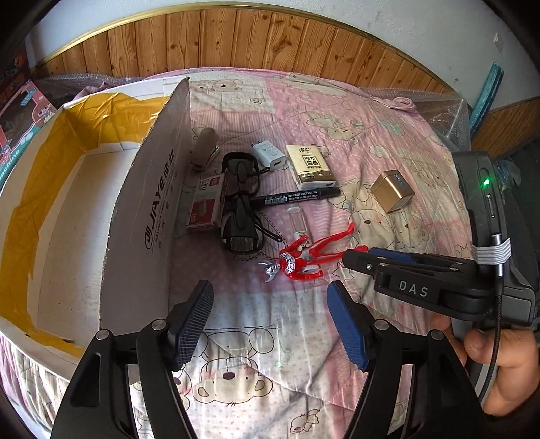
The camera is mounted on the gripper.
- If the frame stays fixed, which way must the picture move to put the gold tin located at column 393, row 191 in the centre, left or right?
- left
- Would the gold tin located at column 393, row 191 mostly fit inside a crop of the image's right half?
- yes
- If the brown clip is struck on the side facing away from the tissue pack, which way does it get knocked from the camera's view, left or right?
- right
- From the camera's view, the space between the tissue pack and the brown clip lies on which side of the brown clip, right or left?
- right
